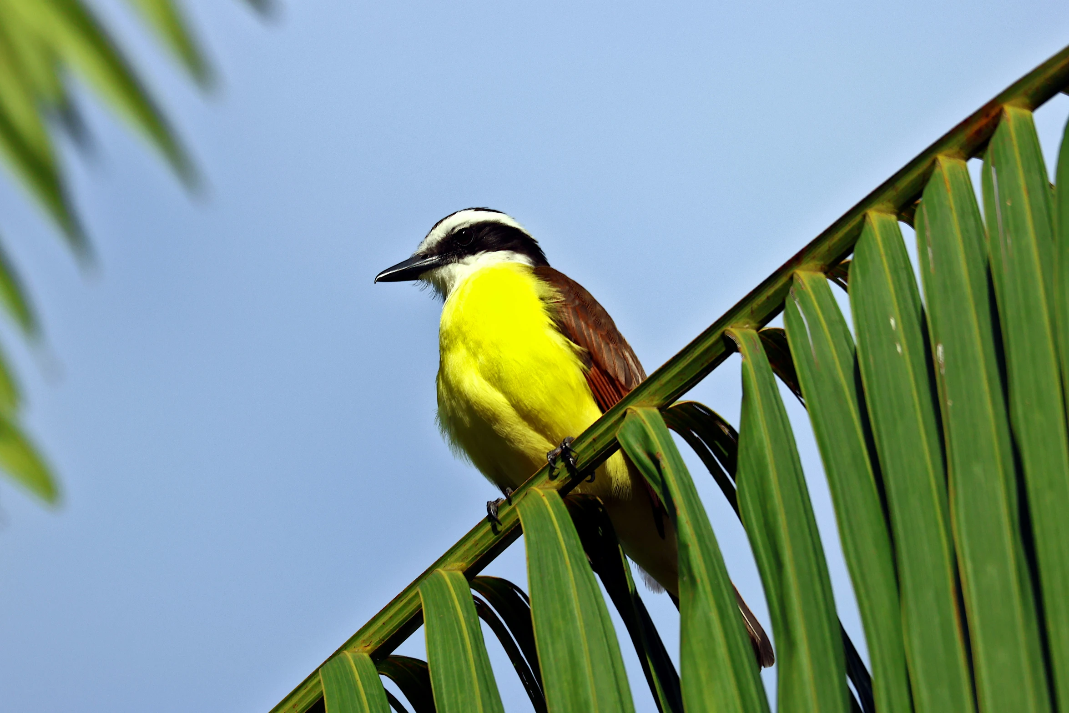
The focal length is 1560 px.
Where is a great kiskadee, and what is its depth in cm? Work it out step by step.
Position in the image: (536, 375)
Opposite edges: (436, 224), (763, 664)
Apparent span = √((763 - 436)² + (664 - 224)²) = 548 px
Physical span ≈ 20.0 cm
Depth = focal length × physical span / apparent span = 1560 × 20.0 / 548 = 56.9 cm
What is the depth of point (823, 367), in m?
0.355
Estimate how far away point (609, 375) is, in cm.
57.7
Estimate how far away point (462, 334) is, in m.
0.569
